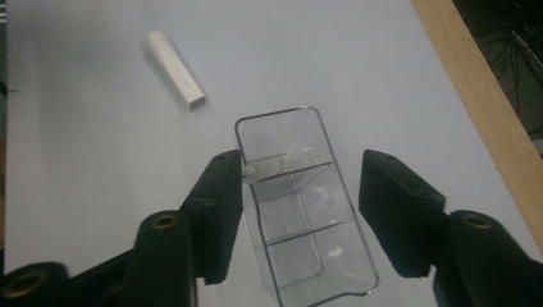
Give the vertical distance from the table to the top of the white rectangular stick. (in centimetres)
Its top is 2.4 cm up.
